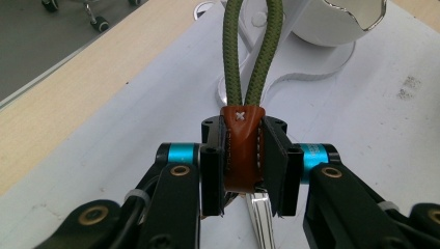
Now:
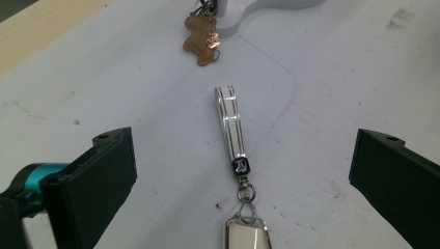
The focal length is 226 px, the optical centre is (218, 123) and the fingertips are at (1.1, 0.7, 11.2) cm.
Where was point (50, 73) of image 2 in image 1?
[77, 167]
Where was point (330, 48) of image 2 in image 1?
[348, 123]
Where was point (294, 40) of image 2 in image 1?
[314, 116]
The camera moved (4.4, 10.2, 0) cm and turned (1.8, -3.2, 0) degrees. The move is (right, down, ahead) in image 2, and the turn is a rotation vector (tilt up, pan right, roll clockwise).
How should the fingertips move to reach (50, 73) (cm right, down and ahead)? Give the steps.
Same point in image 1: (77, 167)
Lens distortion: small
Corrected for the turn = (77, 167) rotated by (-1.8, 3.2, 0) degrees = (93, 173)
Disparity in y = 173 - 73 = 100 px
Pixels from centre = 173 - 123 = 50 px
Depth = (focal length * move down - pixels from centre * move ahead) / disparity = (226 * 10.2 - 50 * 0) / 100 = (2305.2 - 0) / 100 = 2305.2 / 100 = 23.1 cm
Right of the camera: about -17.5 cm
Down from the camera: about -5.3 cm
From the fingertips = (right, down, depth) - fingertips = (-17.5, -5.3, 23.1) - (1.1, 0.7, 11.2) = (-18.6, -6.0, 11.9) cm
Between the fingers? no
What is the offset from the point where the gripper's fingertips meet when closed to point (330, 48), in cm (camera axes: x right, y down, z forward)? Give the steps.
Same point in image 1: (348, 123)
Lens distortion: small
Corrected for the turn = (348, 123) rotated by (-1.8, 3.2, 0) degrees = (365, 130)
Disparity in y = 130 - 48 = 82 px
Pixels from centre = 130 - 123 = 7 px
Depth = (focal length * move down - pixels from centre * move ahead) / disparity = (226 * 10.2 - 7 * 0) / 82 = (2305.2 - 0) / 82 = 2305.2 / 82 = 28.1 cm
Right of the camera: about 14.1 cm
Down from the camera: about -9.6 cm
From the fingertips = (right, down, depth) - fingertips = (14.1, -9.6, 28.1) - (1.1, 0.7, 11.2) = (13.0, -10.3, 16.9) cm
Between the fingers? no
